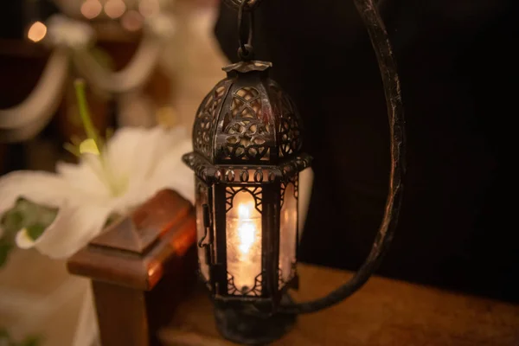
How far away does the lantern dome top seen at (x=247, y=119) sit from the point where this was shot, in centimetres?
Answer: Estimated at 47 centimetres.
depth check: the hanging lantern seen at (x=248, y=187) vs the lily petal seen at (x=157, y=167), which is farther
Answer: That's the lily petal.
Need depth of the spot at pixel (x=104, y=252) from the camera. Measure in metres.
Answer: That's 0.52 metres.
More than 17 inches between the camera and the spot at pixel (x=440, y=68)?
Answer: yes
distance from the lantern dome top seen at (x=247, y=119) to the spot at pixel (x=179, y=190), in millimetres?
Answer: About 155 millimetres, straight-line.
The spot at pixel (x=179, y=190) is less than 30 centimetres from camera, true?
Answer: no
